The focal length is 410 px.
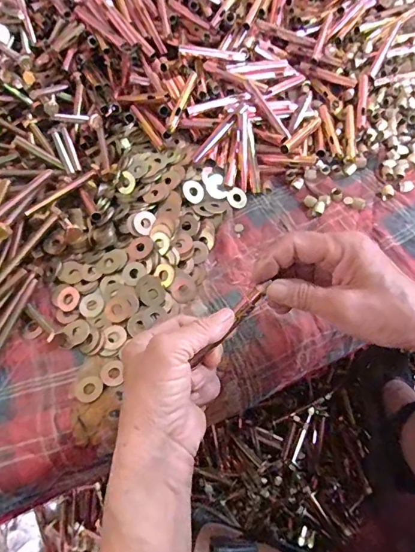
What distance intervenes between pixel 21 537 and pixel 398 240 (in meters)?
0.745

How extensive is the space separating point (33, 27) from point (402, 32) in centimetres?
49.9

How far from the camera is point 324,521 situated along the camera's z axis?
0.559 m

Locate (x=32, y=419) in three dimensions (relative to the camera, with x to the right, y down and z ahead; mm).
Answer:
(-150, 123, 348)

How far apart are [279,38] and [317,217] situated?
0.272 meters

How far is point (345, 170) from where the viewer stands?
0.463 metres

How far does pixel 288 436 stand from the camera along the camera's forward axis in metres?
0.658

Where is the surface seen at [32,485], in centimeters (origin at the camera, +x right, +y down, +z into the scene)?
(-14.8, 17.8, 34.5)

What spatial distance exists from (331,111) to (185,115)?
0.181m

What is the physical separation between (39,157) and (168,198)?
178 mm

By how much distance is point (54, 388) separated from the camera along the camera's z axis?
36.6 cm

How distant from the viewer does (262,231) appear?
17.17 inches

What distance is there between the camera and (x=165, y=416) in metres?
0.261

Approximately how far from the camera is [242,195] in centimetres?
45.7

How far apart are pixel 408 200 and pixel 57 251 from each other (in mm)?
381

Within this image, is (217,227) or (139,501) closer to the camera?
(139,501)

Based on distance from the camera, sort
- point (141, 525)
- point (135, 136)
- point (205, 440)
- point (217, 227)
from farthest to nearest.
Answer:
1. point (205, 440)
2. point (135, 136)
3. point (217, 227)
4. point (141, 525)

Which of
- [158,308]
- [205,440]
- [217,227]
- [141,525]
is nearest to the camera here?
[141,525]

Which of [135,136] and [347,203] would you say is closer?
[347,203]

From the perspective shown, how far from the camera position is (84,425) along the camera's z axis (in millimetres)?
346

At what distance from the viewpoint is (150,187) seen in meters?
0.441

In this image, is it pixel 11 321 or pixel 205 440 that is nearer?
pixel 11 321

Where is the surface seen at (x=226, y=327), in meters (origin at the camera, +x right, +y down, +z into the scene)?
(0.014, 0.038, 0.297)
